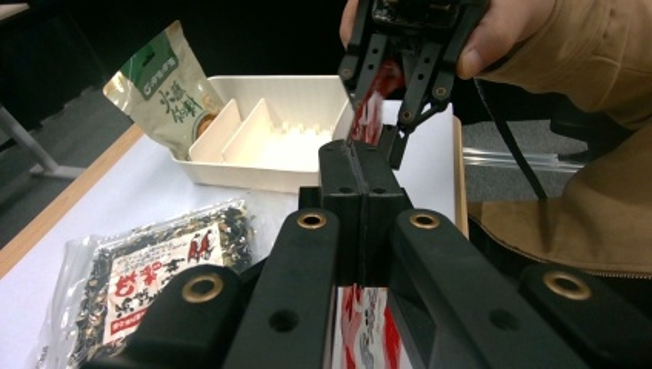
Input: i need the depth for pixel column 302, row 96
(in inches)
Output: Around 18.4 in.
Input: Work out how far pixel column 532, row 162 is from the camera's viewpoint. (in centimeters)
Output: I'd say 131.6 cm.
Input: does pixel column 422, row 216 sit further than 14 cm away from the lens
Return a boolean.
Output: False
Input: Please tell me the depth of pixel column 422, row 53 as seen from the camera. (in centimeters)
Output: 19.0 cm, roughly.
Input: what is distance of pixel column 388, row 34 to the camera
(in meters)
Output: About 0.202 m from the camera.
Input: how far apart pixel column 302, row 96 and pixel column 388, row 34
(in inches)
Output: approx 10.9 in
